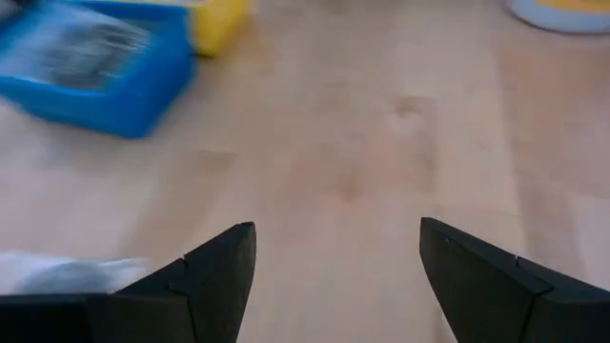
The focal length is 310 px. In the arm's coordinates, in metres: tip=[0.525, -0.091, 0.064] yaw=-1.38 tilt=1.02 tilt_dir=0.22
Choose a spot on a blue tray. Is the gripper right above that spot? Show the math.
Blue tray: at (119, 110)
Going straight down, the gripper lands at: (332, 294)
Error right in the image ≈ -0.147 m
Error up in the image ≈ 0.119 m
Image right, in the arm's axes = (cos(yaw), sin(yaw)) = (cos(-1.38), sin(-1.38)) = (0.190, -0.982)
Image up, in the arm's axes = (-sin(yaw), cos(yaw)) = (0.982, 0.190)
Move = error right · image right + error up · image up = -0.147 · (0.190, -0.982) + 0.119 · (0.982, 0.190) = (0.089, 0.167) m
New position = tip + move = (0.525, -0.091) + (0.089, 0.167) = (0.614, 0.076) m
Length of the move = √(0.089² + 0.167²) = 0.189 m
Lined up (within 0.02 m)? 0.189 ≥ 0.02, so no
